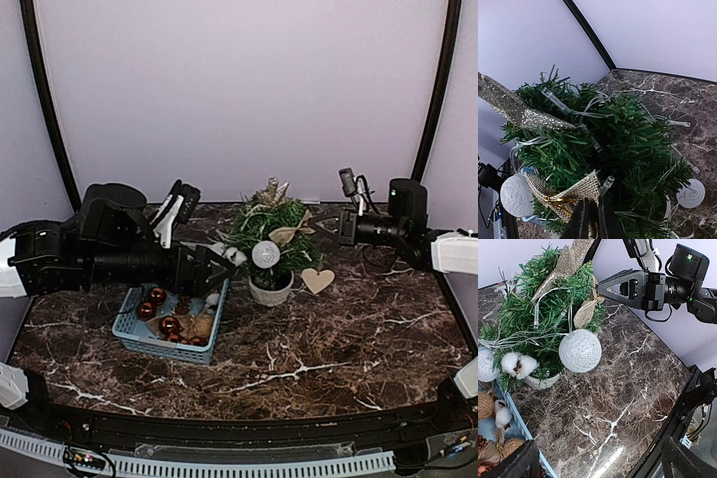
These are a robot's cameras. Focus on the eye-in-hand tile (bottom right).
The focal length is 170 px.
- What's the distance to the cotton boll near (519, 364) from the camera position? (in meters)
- 0.207 m.
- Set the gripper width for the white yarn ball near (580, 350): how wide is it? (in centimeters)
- 5.0 cm.
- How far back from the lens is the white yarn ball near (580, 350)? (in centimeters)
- 18.6 cm.
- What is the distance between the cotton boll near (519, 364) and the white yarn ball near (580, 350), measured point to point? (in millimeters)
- 87 mm.
